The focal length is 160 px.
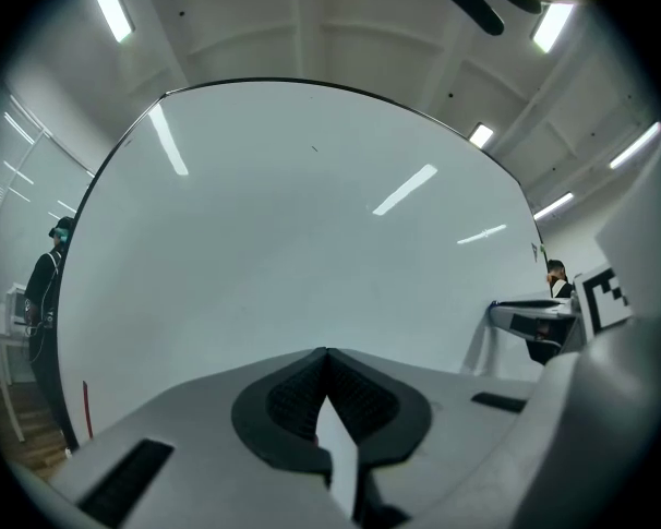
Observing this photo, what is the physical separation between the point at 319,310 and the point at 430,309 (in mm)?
123

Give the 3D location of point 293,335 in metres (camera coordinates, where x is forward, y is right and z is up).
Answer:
(0.133, -0.031, -0.061)

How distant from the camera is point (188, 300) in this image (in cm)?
12.1

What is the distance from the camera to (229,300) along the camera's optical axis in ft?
0.42

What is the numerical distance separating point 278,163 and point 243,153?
0.05 metres

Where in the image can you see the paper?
[340, 452]

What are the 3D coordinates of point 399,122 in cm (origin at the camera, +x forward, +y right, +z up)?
(27.0, 14.6, 29.8)

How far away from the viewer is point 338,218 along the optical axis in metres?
0.17

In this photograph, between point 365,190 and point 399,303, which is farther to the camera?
point 365,190

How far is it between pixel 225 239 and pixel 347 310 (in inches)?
5.31

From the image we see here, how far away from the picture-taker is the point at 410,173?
0.22 metres

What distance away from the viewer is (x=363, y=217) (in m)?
0.18

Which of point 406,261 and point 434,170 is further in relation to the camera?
point 434,170

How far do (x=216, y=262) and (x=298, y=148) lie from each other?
17.3 centimetres

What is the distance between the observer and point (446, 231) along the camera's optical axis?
0.20 meters

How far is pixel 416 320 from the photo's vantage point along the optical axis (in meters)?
0.16

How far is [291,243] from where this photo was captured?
153 millimetres

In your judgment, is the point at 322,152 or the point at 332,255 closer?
the point at 332,255
